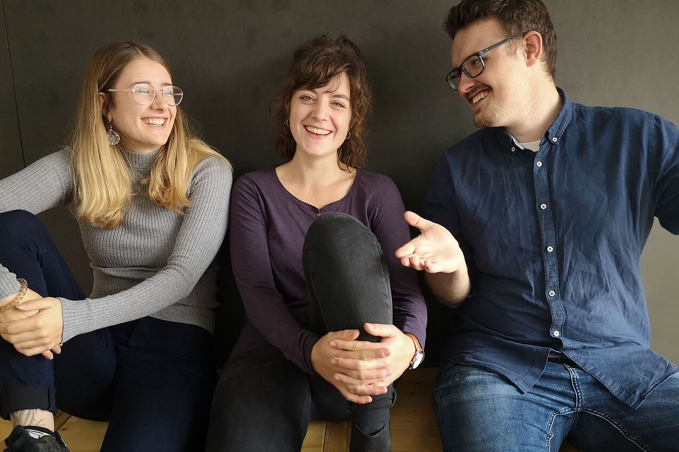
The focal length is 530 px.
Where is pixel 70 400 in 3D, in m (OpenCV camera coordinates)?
(-0.78, 0.51, 1.54)

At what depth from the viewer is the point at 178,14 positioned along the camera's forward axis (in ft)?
6.11

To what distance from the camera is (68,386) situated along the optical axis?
1500 mm

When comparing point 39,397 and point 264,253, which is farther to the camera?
point 264,253

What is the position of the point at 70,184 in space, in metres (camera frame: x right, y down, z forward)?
(-0.85, -0.13, 1.67)

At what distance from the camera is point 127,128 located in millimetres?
1650

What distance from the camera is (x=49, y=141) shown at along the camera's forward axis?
1.98 metres

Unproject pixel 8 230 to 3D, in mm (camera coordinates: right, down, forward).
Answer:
(-887, 11, 1417)

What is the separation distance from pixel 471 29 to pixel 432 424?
4.12 feet

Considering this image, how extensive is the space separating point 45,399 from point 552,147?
5.04 ft

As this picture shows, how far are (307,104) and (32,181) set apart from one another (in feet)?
2.80

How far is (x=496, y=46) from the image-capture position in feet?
5.04

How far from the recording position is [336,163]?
5.75 feet

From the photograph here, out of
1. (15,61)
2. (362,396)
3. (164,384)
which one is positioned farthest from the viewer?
(15,61)

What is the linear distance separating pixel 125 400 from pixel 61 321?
29cm

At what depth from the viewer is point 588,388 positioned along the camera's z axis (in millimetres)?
1423

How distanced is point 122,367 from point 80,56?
112cm

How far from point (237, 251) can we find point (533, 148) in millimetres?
945

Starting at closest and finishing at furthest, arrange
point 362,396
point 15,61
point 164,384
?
point 362,396, point 164,384, point 15,61

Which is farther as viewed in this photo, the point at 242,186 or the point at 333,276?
the point at 242,186

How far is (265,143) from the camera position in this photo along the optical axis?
196cm

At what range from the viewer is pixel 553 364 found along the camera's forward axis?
147 centimetres

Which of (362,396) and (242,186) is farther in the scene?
(242,186)
